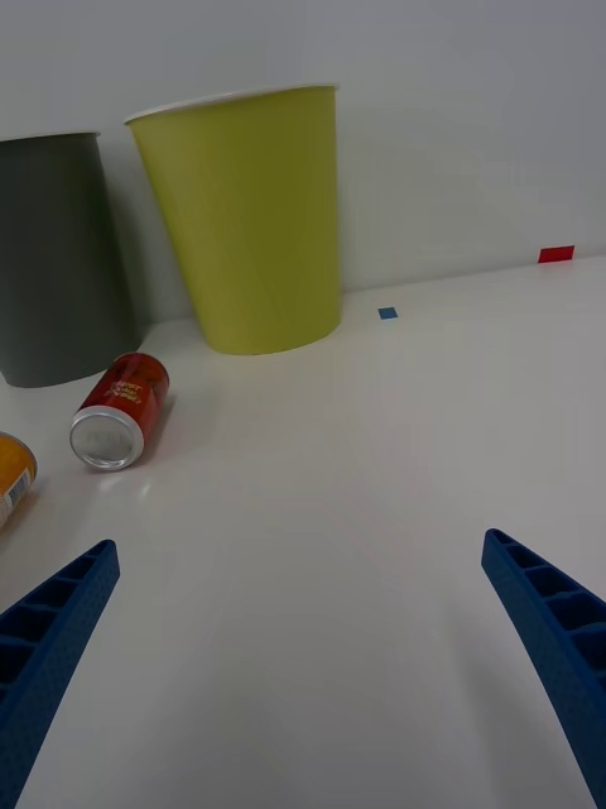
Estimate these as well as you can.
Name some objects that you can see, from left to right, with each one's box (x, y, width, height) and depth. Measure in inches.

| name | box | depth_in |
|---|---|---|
| dark gray bin | [0, 133, 140, 254] | 19.7 |
| red soda can | [69, 353, 100, 117] | 13.3 |
| yellow-green bin | [125, 85, 215, 269] | 16.7 |
| blue tape piece | [377, 307, 21, 13] | 22.5 |
| red tape piece | [538, 245, 36, 19] | 25.6 |

